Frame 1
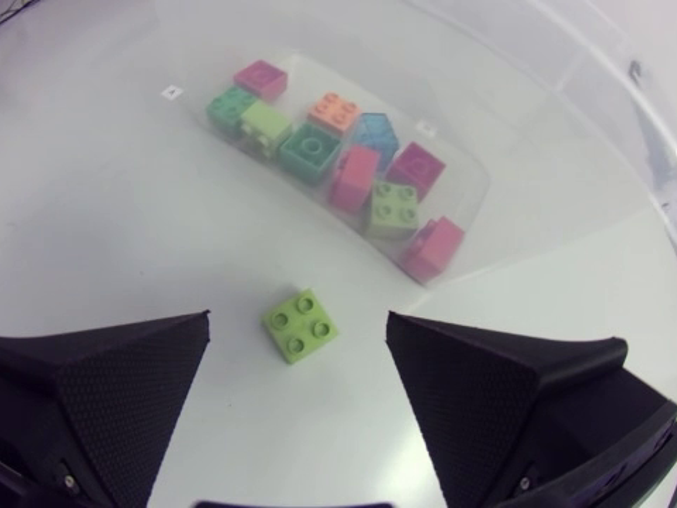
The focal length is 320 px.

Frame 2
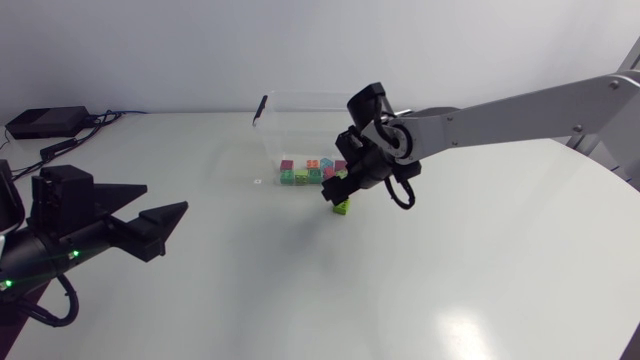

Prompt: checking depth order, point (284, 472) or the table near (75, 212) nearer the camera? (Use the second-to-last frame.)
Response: Point (284, 472)

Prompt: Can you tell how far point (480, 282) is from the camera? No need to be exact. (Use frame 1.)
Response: 22 centimeters

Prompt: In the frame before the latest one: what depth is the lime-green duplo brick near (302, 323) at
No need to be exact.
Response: 17 centimeters

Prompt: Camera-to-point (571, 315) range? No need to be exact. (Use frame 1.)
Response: 23 centimeters

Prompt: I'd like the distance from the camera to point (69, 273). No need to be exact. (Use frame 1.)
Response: 16 centimeters

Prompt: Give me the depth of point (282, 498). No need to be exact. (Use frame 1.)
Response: 15 centimeters

